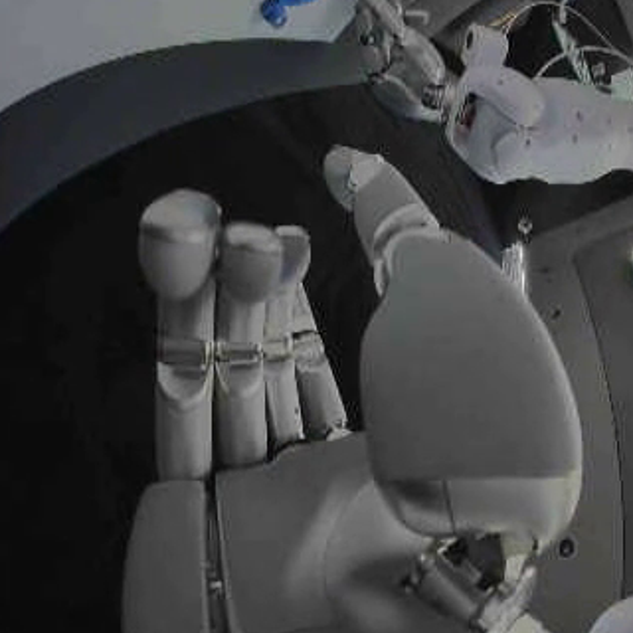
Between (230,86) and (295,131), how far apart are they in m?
0.647

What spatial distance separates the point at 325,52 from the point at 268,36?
157 millimetres

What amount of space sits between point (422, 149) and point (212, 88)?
1.698m

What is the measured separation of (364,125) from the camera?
113.6cm

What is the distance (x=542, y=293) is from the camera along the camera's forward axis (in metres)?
1.969

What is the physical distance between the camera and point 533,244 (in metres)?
2.254

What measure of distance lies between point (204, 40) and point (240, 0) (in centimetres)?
4.2

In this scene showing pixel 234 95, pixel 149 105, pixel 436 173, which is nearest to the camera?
pixel 149 105

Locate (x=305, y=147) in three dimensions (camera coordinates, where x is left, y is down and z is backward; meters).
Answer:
(0.047, -0.477, -0.867)

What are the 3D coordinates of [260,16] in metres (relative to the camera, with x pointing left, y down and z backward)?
(0.061, -0.221, -0.184)

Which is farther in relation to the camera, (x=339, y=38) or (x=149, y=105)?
(x=339, y=38)

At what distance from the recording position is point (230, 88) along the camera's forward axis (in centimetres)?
27.1

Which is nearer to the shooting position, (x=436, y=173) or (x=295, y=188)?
(x=295, y=188)

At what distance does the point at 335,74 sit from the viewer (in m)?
0.432

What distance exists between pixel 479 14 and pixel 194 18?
5.165ft

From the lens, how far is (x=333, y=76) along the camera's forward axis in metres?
0.435

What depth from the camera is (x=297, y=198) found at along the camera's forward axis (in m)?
0.829

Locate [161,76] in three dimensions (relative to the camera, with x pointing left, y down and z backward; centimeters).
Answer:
(14.5, -16.5, -17.8)

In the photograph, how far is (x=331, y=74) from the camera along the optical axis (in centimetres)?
42.2

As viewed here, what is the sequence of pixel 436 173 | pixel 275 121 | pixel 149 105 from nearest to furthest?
pixel 149 105, pixel 275 121, pixel 436 173

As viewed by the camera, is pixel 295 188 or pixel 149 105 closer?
pixel 149 105

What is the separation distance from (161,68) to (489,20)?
1737mm

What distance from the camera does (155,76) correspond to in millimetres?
172
